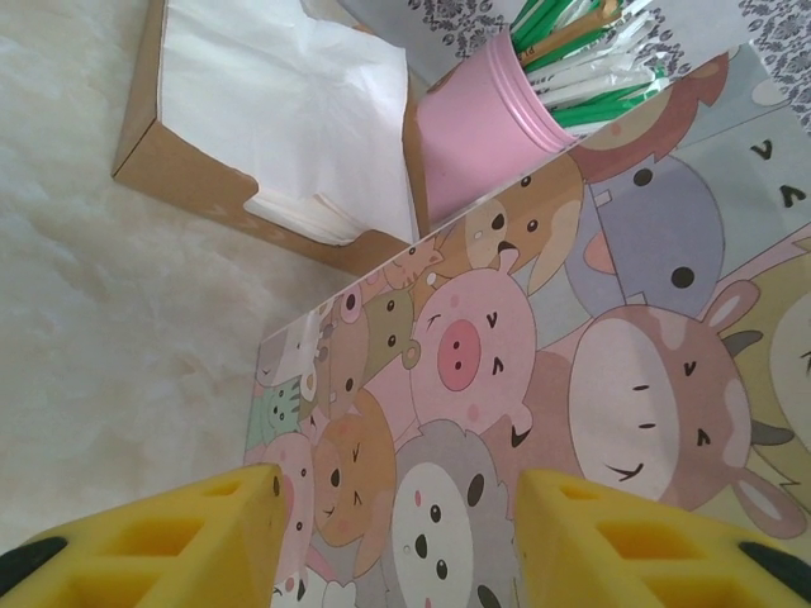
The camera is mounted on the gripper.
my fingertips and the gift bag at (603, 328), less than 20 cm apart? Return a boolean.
True
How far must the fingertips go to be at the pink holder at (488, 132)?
The gap between the jaw tips and the pink holder at (488, 132) is about 35.7 cm.
